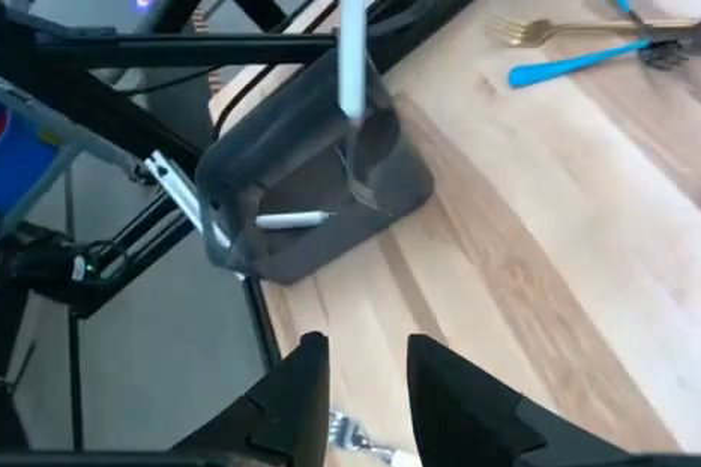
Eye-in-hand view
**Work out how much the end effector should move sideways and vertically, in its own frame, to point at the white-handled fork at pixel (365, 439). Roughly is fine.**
2 cm to the right and 19 cm down.

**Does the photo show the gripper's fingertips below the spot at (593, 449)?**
No.

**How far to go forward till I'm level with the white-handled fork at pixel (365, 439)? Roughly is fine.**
Approximately 21 cm.

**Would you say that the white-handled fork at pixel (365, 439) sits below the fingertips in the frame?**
Yes.

